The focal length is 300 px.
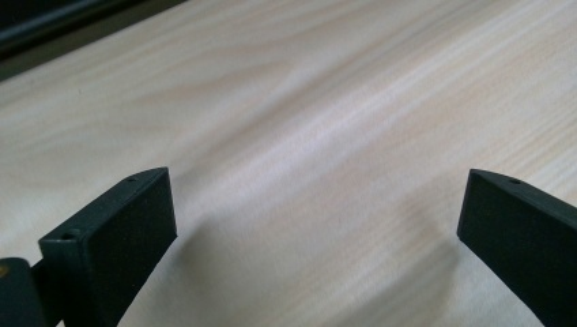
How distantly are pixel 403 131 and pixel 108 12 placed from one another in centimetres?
19.3

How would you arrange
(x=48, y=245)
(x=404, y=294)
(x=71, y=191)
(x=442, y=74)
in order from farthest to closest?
(x=442, y=74)
(x=71, y=191)
(x=404, y=294)
(x=48, y=245)

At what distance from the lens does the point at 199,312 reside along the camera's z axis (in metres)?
0.119

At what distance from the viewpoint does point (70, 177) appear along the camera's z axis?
144 millimetres

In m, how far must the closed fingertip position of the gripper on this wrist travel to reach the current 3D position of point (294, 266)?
0.039

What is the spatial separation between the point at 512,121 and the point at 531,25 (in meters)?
0.080

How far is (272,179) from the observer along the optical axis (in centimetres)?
14.3

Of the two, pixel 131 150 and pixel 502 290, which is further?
pixel 131 150

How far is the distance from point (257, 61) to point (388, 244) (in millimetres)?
122

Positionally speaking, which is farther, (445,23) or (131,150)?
(445,23)

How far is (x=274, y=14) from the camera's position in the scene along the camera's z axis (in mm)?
190

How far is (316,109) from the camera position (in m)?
0.159

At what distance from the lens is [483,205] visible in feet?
0.283

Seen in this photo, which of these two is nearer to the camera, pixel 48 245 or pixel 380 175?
pixel 48 245

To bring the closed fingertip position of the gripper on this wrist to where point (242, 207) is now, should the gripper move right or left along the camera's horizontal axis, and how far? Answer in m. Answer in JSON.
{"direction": "left", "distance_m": 0.031}

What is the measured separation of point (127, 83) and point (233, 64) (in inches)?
2.41

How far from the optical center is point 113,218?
0.067 metres

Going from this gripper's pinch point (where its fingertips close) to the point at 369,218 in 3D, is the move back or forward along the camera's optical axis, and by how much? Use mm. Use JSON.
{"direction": "forward", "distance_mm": 20}

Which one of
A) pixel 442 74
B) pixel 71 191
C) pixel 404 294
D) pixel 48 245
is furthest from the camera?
pixel 442 74

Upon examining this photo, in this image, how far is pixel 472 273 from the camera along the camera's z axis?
124 millimetres

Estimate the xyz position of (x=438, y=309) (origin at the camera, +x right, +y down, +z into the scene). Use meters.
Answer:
(0.060, 0.059, 0.118)

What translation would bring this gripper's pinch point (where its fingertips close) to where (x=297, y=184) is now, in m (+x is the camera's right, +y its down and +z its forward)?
(-0.005, 0.002, 0.028)

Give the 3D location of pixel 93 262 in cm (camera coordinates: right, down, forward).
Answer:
(-4.0, 2.0, 6.0)

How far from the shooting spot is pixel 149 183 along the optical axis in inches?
3.25

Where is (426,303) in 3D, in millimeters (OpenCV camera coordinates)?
(56, 56, 119)

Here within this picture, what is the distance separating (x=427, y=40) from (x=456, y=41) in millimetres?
17

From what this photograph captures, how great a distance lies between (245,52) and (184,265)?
0.123 meters
